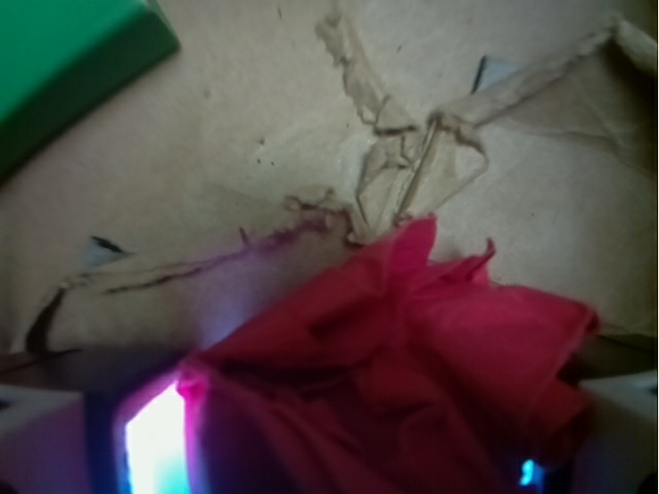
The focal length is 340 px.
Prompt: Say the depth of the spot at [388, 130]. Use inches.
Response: 2.5

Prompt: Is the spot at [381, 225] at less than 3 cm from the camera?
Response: nope

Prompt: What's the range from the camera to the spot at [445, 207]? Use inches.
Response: 2.6

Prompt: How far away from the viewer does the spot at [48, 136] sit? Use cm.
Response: 6.1

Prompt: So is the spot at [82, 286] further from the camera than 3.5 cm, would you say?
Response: yep

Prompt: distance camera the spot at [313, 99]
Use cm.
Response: 6.3

